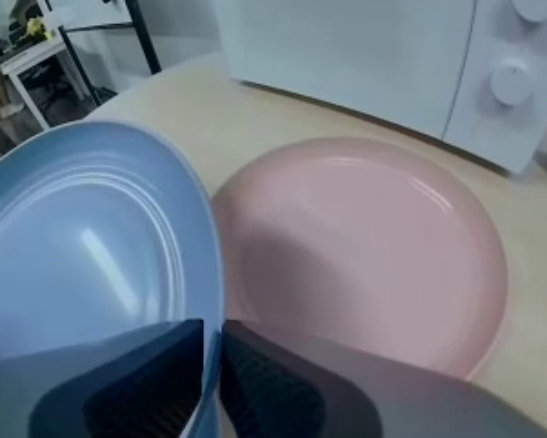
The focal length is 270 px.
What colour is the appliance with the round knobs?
The appliance is white.
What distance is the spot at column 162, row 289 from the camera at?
That's 138 mm.
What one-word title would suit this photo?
Plates
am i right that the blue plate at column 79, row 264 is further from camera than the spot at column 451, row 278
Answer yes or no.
no
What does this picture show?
A gripper holds a blue plate beside a pink plate on a pale tabletop, with a white appliance with knobs behind them.
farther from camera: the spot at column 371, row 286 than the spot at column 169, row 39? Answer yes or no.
no
